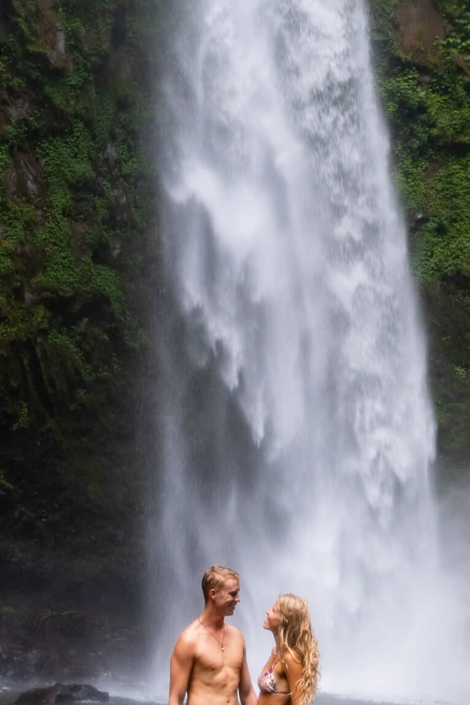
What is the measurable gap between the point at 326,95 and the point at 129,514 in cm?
679

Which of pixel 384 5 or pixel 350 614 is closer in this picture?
pixel 350 614

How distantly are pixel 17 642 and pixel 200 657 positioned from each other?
31.4ft

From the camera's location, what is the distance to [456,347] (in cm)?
1521

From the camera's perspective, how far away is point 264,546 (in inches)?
545

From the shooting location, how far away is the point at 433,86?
1599 cm

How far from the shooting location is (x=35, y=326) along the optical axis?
13.2m

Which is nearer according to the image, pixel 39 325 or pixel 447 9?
pixel 39 325

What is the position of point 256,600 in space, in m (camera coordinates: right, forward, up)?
(0.27, 13.59, -3.15)

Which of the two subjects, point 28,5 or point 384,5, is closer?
point 28,5

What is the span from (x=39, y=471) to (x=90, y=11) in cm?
656

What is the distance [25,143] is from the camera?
1362cm

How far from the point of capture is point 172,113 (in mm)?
14584

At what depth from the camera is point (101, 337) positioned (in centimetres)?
1376

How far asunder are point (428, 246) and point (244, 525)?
5131 mm

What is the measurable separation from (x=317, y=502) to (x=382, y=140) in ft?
18.5

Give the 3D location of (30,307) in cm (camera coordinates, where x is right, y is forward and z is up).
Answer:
(-268, 1322, 60)

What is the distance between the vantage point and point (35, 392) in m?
13.2

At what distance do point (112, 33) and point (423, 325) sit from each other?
636 centimetres

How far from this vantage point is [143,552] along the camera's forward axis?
1380 cm

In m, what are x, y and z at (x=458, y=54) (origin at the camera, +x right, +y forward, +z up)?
(3.63, 15.96, 4.83)
